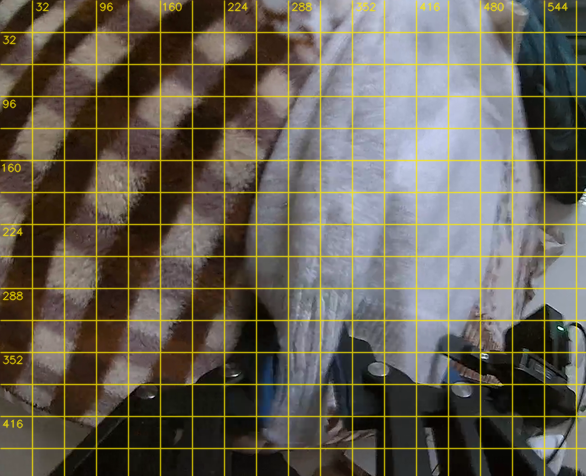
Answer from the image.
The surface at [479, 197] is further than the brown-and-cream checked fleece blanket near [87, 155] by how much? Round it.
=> About 5 inches
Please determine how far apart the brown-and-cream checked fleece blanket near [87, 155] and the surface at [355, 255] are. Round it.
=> About 3 inches
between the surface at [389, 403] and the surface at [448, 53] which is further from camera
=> The surface at [448, 53]
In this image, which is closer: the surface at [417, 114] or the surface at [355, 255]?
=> The surface at [355, 255]
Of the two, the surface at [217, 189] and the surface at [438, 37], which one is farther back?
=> The surface at [438, 37]
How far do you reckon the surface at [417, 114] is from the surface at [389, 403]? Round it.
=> About 6 inches
